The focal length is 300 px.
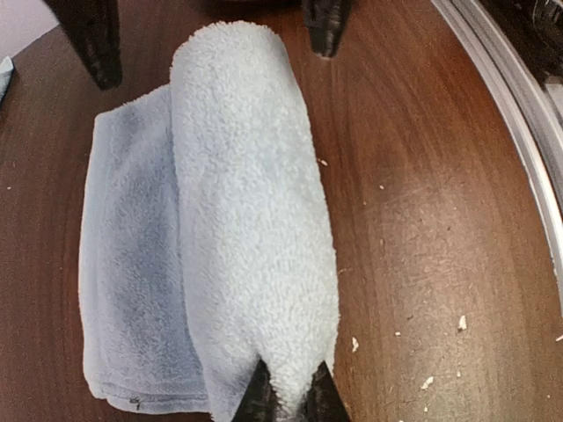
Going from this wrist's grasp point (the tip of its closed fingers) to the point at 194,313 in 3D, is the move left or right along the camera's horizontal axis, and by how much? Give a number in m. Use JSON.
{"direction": "left", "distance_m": 0.032}

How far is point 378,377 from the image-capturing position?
117 mm

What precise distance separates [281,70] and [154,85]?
0.12m

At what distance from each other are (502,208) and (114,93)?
10.59 inches

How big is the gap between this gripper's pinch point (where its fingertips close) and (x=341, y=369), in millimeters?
39

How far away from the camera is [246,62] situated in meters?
0.10

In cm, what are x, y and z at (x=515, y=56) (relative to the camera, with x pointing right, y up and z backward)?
(17.0, 12.3, -15.4)

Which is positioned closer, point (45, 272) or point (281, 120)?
point (281, 120)

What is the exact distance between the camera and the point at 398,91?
0.509ft

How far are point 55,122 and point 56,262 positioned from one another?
126 millimetres

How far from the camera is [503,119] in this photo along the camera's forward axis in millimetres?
143

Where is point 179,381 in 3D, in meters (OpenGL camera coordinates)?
(-0.050, -0.074, -0.115)

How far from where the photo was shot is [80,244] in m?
0.15

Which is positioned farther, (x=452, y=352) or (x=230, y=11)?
(x=230, y=11)

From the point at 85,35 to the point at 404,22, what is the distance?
20.3cm

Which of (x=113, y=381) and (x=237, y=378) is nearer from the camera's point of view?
(x=237, y=378)

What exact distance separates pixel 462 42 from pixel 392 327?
7.75 inches

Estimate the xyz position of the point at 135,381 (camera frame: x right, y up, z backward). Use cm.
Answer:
(-7.5, -7.9, -11.6)

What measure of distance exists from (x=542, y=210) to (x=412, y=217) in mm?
85

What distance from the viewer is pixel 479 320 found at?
11.7 centimetres

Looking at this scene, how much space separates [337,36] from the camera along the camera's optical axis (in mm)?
84

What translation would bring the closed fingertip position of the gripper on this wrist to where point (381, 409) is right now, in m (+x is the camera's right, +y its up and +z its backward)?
(0.041, -0.034, -0.020)

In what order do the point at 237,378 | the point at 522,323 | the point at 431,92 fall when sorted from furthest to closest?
1. the point at 431,92
2. the point at 522,323
3. the point at 237,378

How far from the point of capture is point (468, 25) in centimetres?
16.7

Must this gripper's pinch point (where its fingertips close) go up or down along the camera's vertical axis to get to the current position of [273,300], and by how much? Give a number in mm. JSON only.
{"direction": "up", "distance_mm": 30}

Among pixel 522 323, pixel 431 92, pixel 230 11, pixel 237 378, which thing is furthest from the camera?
pixel 230 11

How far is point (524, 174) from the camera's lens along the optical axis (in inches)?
5.21
